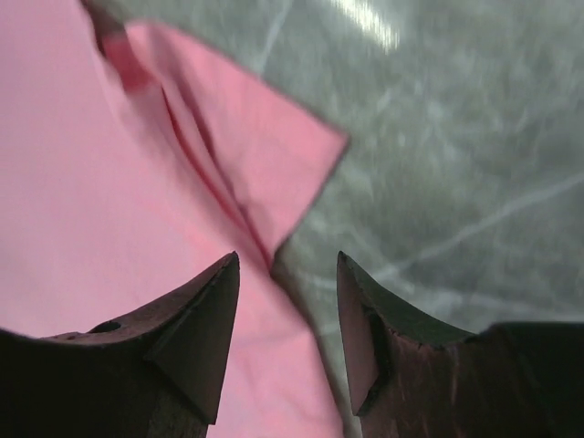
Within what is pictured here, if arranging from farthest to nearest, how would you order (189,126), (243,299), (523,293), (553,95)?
(243,299), (189,126), (523,293), (553,95)

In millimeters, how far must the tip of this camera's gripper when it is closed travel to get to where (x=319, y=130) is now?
70

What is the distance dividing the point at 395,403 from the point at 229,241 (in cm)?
16.6

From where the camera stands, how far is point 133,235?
253mm

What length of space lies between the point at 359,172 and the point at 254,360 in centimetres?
15.3

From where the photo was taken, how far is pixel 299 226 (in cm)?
20.5

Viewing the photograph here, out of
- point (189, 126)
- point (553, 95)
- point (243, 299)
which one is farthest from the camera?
point (243, 299)

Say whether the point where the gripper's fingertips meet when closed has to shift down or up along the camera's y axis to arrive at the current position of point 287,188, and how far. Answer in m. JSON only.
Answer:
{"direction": "up", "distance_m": 0.034}

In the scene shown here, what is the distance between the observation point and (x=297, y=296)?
22.1cm

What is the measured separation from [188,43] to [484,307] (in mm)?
207

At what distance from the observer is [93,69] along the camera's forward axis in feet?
0.706

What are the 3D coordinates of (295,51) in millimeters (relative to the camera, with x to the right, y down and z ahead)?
(-2, -81, 174)

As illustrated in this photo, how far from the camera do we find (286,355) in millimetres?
235

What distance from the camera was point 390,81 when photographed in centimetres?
16.3

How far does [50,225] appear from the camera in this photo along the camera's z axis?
0.285 metres

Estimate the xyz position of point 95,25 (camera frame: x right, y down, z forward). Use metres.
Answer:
(-0.121, -0.114, 0.210)

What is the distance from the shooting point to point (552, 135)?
14.8 centimetres

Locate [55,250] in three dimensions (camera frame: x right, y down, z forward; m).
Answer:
(-0.201, 0.028, 0.294)

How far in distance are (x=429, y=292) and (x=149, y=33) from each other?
0.673 feet

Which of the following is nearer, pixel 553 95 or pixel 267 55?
pixel 553 95

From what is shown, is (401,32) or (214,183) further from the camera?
(214,183)

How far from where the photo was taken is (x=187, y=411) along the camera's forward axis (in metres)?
0.083

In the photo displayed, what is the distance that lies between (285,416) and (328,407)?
0.132 feet

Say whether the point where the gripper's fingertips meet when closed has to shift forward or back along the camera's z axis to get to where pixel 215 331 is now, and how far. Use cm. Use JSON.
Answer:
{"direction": "back", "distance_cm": 4.2}

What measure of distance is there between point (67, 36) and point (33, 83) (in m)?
0.049

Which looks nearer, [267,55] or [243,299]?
[267,55]

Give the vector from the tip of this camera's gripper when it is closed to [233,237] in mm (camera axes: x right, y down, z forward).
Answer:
(-34, -6, 65)
